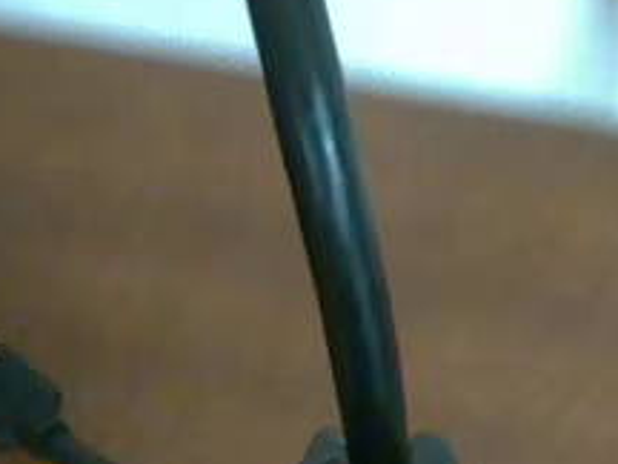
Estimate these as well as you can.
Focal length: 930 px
**Question:** Point <516, 353> is how far from the camera? Use millimetres. Tell me briefly.
**Answer:** Roughly 210 millimetres.

**Question:** Could you estimate how far point <204, 193> is from the camera? Use millimetres. Answer in a sentence.
**Answer:** The camera is 235 millimetres from point <204, 193>.

**Question:** How far off is point <267, 199> from whoever took this picture? Use millimetres. Tell me briefly.
**Answer:** 234 millimetres.

**Question:** For this photo, is point <47, 113> or point <210, 382> closer to the camera? Answer in a sentence.
**Answer:** That's point <210, 382>.

**Question:** What's the z-distance of point <4, 279> from the camera? Use millimetres. Tell me briefly.
**Answer:** About 223 millimetres.

